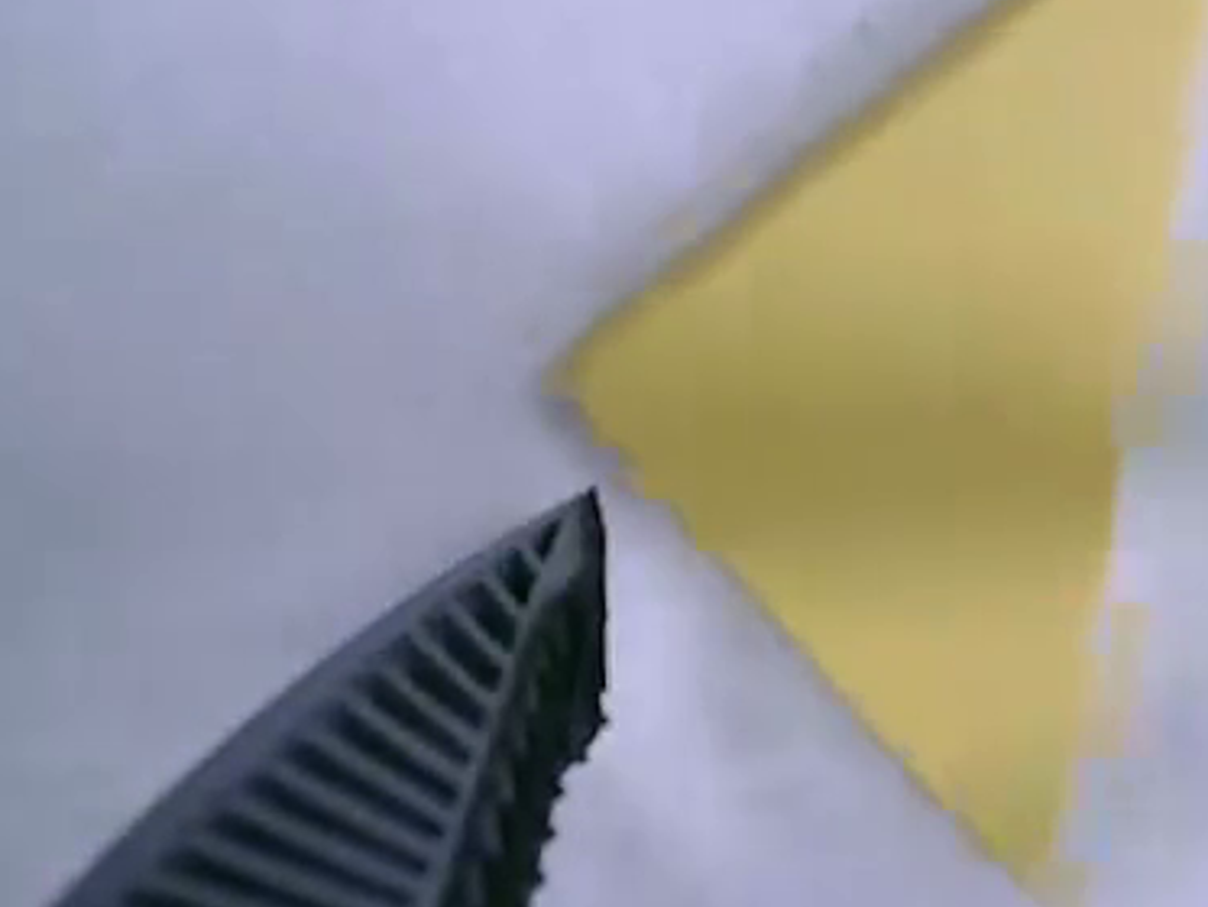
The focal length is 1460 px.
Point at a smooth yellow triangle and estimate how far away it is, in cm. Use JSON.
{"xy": [866, 390], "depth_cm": 13.5}
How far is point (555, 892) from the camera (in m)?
0.154
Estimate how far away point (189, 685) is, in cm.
14.8
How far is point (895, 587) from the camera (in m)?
0.142
